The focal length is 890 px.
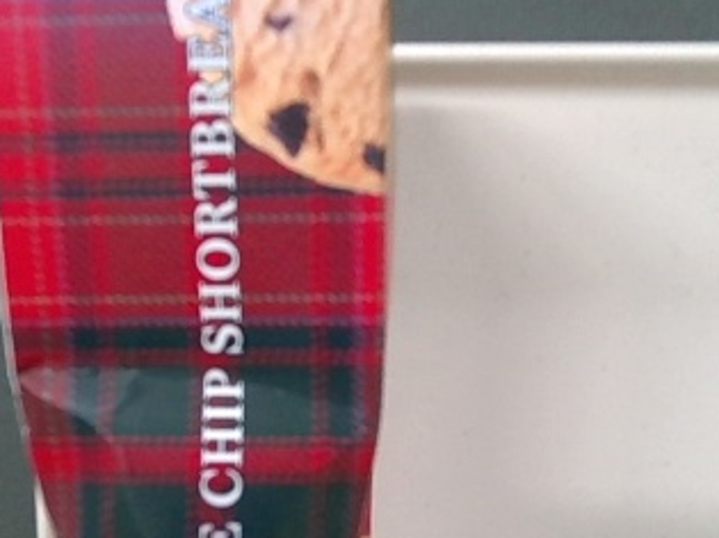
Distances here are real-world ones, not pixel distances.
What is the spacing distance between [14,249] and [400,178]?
0.416 ft

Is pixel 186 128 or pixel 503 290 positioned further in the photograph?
pixel 503 290

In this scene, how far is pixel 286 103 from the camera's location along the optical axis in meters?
0.090

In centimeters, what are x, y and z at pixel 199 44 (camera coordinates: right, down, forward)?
(-1.6, -2.2, 9.0)

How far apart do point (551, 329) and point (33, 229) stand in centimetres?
14.2

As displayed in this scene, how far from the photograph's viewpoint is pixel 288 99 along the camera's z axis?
9.0 centimetres

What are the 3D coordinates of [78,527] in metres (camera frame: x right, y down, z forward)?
(-0.030, 0.028, 0.091)

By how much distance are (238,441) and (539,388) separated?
132mm

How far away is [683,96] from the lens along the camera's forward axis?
0.205 m

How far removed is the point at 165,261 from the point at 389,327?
0.124 m

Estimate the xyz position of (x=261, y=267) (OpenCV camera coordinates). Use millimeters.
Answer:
(-10, 0, 91)

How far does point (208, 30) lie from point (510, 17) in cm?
13.1

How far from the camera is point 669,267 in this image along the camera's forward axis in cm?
20.7

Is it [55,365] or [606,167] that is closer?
[55,365]

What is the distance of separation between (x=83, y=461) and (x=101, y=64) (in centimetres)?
4.1

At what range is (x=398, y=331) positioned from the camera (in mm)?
211

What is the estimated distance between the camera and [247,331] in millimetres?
91

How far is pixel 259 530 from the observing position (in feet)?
0.296

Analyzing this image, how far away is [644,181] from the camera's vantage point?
207 millimetres

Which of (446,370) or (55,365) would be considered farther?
(446,370)

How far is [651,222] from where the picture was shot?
207 millimetres
